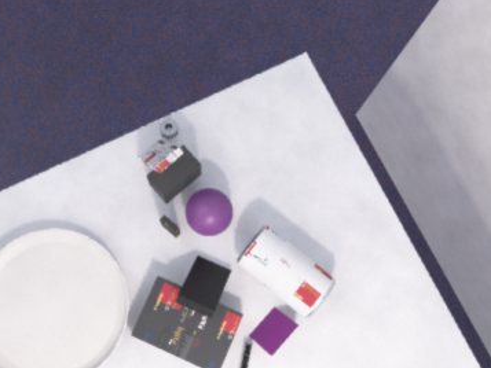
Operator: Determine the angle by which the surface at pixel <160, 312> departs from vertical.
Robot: roughly 90 degrees
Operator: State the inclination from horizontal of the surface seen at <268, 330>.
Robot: roughly 50 degrees
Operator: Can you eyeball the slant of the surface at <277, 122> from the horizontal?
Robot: roughly 0 degrees
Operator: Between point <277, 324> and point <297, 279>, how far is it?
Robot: roughly 77mm
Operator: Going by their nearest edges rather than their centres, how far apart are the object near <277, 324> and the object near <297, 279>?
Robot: roughly 12mm
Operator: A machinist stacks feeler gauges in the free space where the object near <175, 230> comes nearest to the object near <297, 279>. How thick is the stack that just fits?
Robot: roughly 87mm
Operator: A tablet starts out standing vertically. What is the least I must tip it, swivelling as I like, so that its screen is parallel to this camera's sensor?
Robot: roughly 78 degrees
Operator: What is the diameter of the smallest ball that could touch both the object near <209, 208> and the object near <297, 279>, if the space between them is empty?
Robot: roughly 36mm
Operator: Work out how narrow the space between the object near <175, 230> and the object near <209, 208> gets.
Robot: roughly 14mm
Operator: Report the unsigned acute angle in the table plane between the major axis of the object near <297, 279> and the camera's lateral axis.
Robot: roughly 38 degrees
